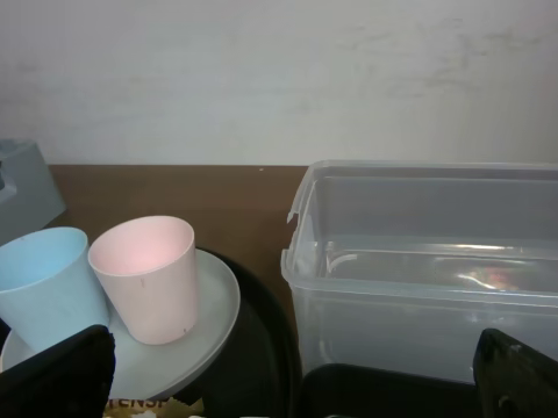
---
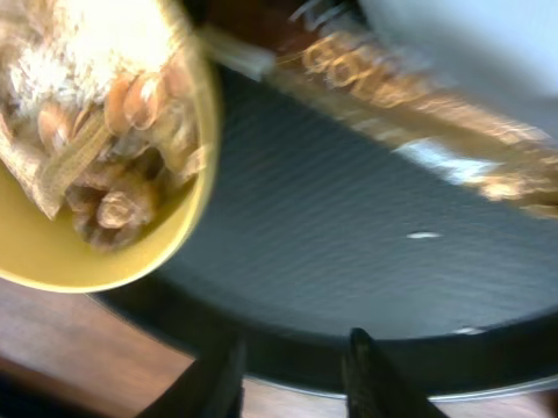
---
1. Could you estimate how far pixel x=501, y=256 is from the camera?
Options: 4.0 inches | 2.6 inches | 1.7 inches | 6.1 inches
6.1 inches
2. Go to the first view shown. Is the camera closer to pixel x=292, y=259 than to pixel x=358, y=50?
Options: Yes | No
Yes
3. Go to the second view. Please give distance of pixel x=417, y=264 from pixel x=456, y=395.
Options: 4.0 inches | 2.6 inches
2.6 inches
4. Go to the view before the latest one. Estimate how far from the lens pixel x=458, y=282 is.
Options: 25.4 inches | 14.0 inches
14.0 inches
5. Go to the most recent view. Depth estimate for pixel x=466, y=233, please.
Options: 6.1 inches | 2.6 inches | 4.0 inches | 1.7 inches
6.1 inches
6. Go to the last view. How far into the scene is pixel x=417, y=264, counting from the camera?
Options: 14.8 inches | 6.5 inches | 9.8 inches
6.5 inches
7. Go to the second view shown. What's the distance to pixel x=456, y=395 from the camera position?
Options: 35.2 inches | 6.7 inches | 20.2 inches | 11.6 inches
6.7 inches
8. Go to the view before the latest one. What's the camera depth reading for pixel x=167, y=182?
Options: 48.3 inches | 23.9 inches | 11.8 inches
23.9 inches
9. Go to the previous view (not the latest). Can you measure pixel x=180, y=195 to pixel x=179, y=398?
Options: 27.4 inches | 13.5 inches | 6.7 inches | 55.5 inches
13.5 inches
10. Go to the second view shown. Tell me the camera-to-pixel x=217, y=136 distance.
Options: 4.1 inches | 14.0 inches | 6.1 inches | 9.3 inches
6.1 inches
